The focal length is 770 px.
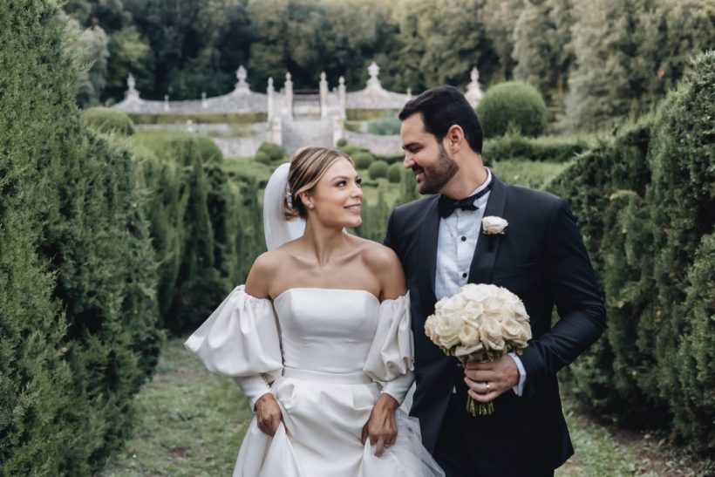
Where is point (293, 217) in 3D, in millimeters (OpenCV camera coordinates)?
(-254, -83, 3051)

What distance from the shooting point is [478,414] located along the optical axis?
2518 mm

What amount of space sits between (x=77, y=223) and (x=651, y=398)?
3978mm

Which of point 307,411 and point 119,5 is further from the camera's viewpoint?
point 119,5

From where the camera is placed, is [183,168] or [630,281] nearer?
[630,281]

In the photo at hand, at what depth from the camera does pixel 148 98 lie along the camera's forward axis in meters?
58.5

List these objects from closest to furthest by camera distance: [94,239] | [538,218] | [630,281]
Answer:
[538,218] < [94,239] < [630,281]

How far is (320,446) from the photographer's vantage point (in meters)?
2.75

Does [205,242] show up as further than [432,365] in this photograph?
Yes

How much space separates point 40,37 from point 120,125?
959 cm

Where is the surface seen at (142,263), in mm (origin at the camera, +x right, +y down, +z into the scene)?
(-1711, 201, 6117)

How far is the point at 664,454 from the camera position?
4969 millimetres

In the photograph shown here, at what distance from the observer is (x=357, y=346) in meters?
2.81

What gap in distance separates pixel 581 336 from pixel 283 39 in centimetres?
5997

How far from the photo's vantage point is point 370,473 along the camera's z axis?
266 centimetres

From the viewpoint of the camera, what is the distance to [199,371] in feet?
28.2

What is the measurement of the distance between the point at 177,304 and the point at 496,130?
727 cm

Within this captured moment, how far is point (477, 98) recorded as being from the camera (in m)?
46.3

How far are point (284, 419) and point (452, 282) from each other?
781 millimetres

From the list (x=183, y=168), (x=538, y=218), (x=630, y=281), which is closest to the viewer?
(x=538, y=218)

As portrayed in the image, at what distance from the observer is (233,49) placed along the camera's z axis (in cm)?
6088

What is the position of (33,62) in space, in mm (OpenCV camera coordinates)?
(-1512, -822, 3588)

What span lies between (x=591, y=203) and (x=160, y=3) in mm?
55075
